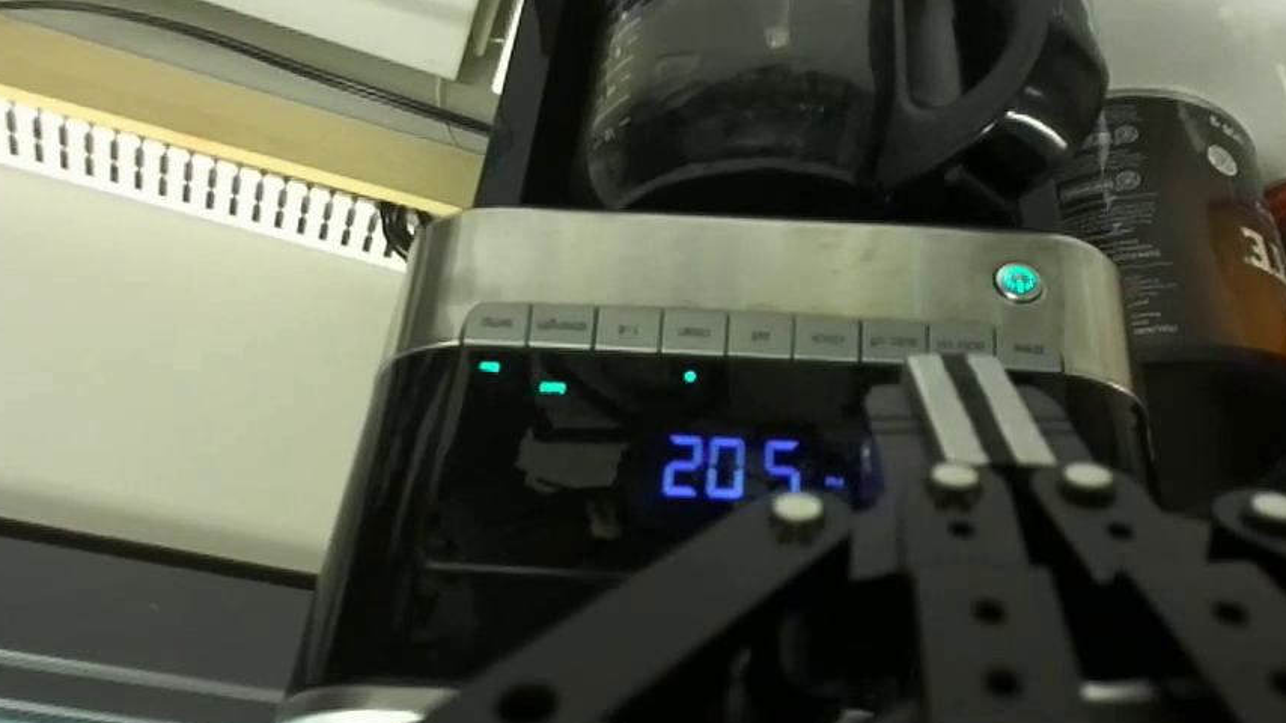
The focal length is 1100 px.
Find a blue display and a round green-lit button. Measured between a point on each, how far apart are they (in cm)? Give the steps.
Blue display: pixel (714, 464), depth ≈ 25.3 cm
Round green-lit button: pixel (1015, 283), depth ≈ 27.1 cm
Offset in the image plane ≈ 8.4 cm
Depth offset = 27.1 - 25.3 = 1.8 cm
Straight-line distance = sqrt(offset in the image plane^2 + depth offset^2) = sqrt(8.4^2 + 1.8^2) = 8.6 cm
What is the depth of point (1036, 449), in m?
0.141
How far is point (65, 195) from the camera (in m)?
0.598
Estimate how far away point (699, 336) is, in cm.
25.7
